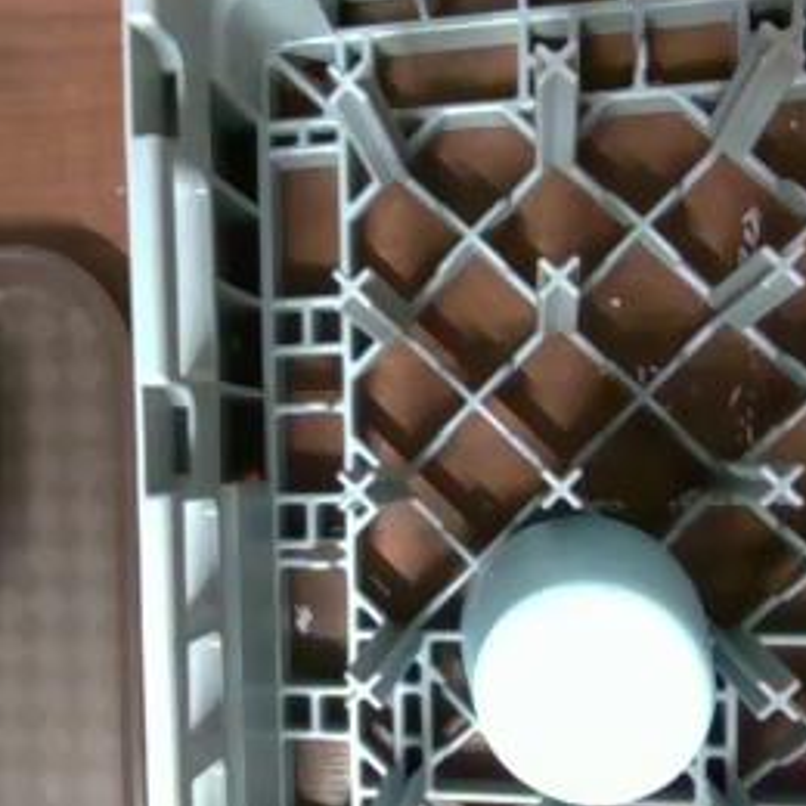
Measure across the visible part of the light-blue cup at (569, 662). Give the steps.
Actual span ≈ 5.9 cm
Opposite edges: (467, 675), (710, 645)
Span in the image = √((710 - 467)² + (675 - 645)²) = 245 px
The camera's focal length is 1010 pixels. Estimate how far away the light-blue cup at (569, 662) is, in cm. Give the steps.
Depth = focal length × actual span / span in the image = 1010 × 5.9 / 245 = 24.3 cm
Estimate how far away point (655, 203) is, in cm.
32.8
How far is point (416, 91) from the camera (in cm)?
34.1
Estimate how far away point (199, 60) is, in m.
0.298
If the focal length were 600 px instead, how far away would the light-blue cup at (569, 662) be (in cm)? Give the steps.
Depth = focal length × actual span / span in the image = 600 × 5.9 / 245 = 14.4 cm
